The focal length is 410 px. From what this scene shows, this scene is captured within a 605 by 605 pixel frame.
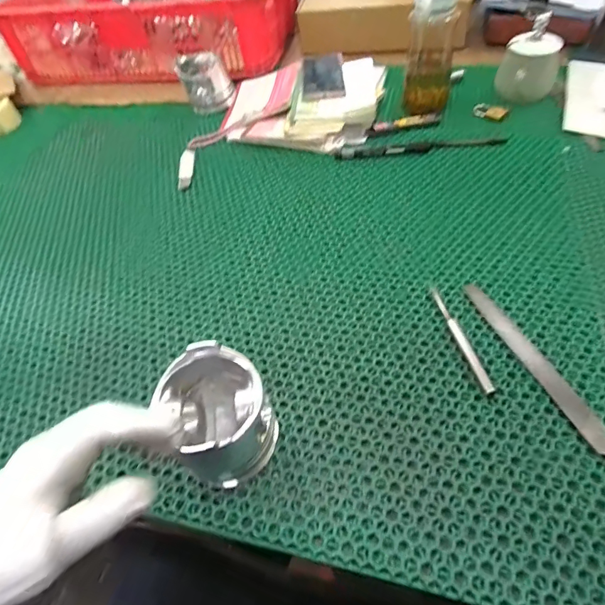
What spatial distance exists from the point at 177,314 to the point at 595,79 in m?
0.81

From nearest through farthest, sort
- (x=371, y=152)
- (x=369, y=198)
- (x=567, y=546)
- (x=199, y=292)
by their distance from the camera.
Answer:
(x=567, y=546) < (x=199, y=292) < (x=369, y=198) < (x=371, y=152)

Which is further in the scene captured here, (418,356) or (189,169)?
(189,169)

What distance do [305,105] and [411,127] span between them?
17.9 centimetres

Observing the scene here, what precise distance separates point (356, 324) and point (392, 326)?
3.9cm

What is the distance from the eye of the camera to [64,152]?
2.691 ft

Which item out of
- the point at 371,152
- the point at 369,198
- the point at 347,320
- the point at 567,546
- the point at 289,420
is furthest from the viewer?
the point at 371,152

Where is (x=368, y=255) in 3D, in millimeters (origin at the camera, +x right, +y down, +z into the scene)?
(82, -58, 514)

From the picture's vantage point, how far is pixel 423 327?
43.2cm

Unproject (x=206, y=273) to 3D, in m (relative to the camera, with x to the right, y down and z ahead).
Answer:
(-0.120, -0.036, 0.524)

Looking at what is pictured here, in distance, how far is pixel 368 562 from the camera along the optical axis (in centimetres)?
30.7

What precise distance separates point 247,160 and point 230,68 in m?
0.31

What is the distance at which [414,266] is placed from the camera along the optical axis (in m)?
0.49

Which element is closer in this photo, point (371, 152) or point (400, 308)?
point (400, 308)

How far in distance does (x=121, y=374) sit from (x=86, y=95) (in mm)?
740

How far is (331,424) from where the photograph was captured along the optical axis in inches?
14.96

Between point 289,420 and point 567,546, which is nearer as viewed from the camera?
point 567,546

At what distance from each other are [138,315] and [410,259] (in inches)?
13.04

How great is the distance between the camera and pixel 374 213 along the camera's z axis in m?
0.56

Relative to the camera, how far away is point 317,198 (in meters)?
0.60

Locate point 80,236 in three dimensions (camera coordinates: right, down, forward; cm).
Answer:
(-41.7, -12.4, 78.9)

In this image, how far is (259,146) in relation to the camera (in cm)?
70.6

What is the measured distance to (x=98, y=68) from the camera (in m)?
0.93
